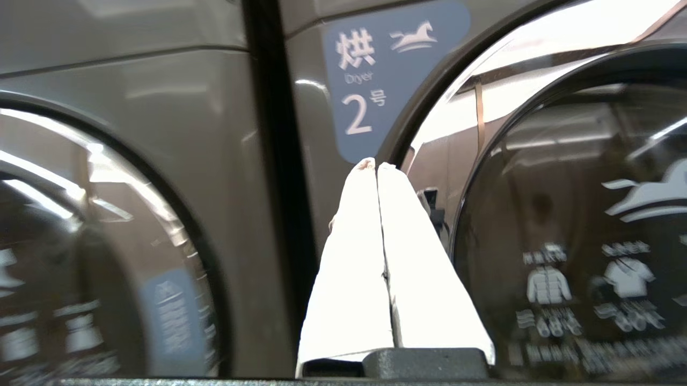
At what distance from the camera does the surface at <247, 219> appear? ~383 millimeters
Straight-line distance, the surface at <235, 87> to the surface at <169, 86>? ~66 millimeters
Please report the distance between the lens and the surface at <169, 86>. ~360 millimeters
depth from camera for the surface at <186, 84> ~361 millimeters
